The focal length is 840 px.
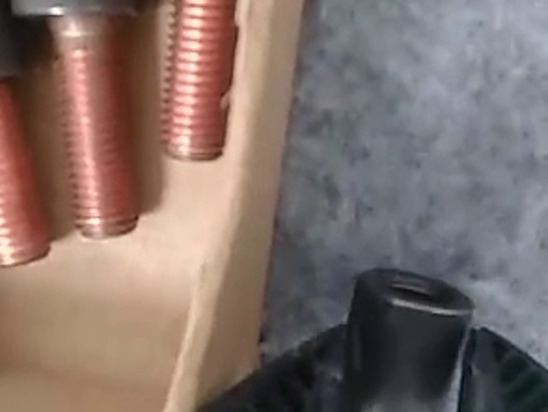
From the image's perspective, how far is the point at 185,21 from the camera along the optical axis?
0.124 meters

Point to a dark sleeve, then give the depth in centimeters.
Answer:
(403, 407), 11.8 centimeters

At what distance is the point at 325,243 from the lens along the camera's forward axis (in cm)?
13.7

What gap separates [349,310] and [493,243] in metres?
0.026

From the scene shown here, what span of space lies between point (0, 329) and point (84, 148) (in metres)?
0.039

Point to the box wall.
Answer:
(252,146)

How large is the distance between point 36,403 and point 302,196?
0.173ft

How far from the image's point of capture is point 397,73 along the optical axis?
0.430ft

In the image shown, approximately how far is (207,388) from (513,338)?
51 millimetres

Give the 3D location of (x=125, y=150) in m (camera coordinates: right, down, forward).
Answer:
(-0.023, -0.009, 0.135)

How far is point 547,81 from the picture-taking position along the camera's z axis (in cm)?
12.6

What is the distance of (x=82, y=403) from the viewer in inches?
5.52

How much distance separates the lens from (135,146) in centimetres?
14.0

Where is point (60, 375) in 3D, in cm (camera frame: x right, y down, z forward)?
(-3.5, 2.8, 14.8)

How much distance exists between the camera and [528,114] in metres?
0.128

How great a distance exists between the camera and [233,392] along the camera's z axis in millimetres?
113
